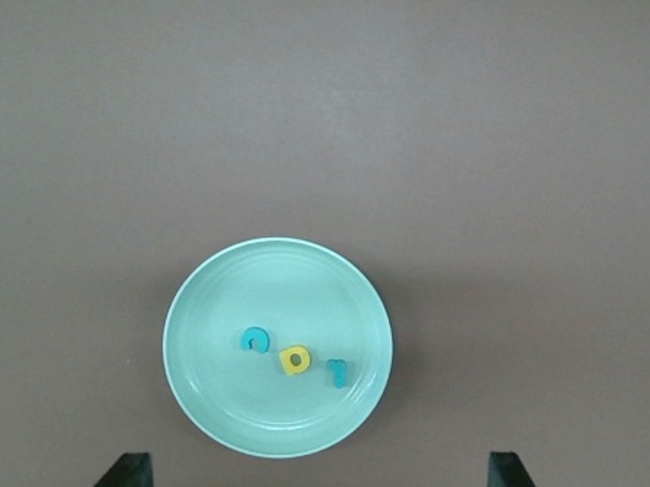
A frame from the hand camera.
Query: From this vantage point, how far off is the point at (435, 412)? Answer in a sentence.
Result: The camera sees the point at (435, 412) at a depth of 52 cm.
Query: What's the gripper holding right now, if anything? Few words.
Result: Nothing, it's empty
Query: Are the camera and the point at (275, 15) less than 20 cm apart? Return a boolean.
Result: False
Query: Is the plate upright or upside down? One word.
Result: Upright
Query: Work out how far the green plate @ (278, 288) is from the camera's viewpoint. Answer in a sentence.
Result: The scene depth at the green plate @ (278, 288) is 51 cm.
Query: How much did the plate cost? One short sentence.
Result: I can't tell the plate's price from the photo.
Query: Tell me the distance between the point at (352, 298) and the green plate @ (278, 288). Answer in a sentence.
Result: The vector from the point at (352, 298) to the green plate @ (278, 288) has a length of 7 cm.
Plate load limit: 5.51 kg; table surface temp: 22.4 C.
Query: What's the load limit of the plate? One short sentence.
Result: The plate's load limit is 5.51 kg.
